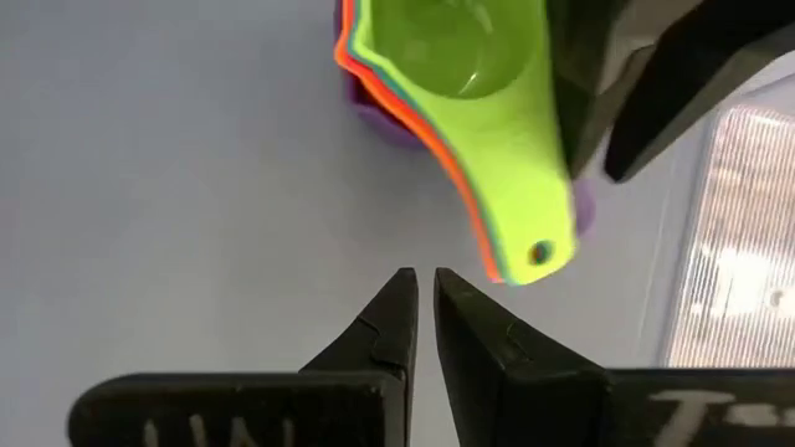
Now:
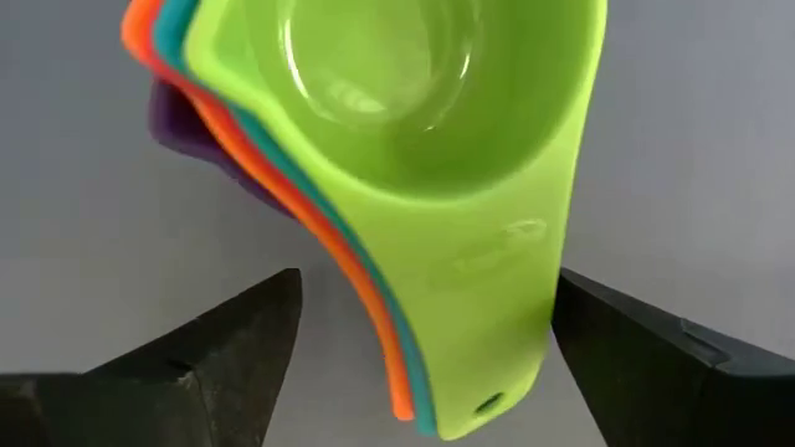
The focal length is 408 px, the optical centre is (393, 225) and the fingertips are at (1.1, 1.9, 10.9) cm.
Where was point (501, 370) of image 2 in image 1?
[537, 217]
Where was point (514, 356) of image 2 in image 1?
[544, 202]
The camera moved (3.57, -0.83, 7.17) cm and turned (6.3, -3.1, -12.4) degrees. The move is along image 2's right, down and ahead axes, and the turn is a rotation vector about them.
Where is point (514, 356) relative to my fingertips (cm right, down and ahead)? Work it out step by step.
Match in image 1: (544, 202)
Lens distortion: small
Without the rotation = (544, 202) rotated by (-6.3, 3.1, 12.4) degrees = (567, 283)
Shift in y = 283 - 356 = -73 px
Pixels from centre = 283 - 225 = 58 px
Depth = (focal length * move down - pixels from centre * move ahead) / shift = (408 * (-0.83) - 58 * 7.17) / (-73) = (-338.64 - 415.86) / (-73) = -754.5 / (-73) = 10.3 cm
Right of the camera = (x - centre x) * depth / focal length = (514 - 393) * 10.3 / 408 = 3.1 cm
Down from the camera = (y - centre y) * depth / focal length = (356 - 225) * 10.3 / 408 = 3.3 cm
Offset = (right, down, depth) - fingertips = (3.1, 3.3, 10.3) - (1.1, 1.9, 10.9) = (2.0, 1.4, -0.6) cm
Between the fingers? maybe
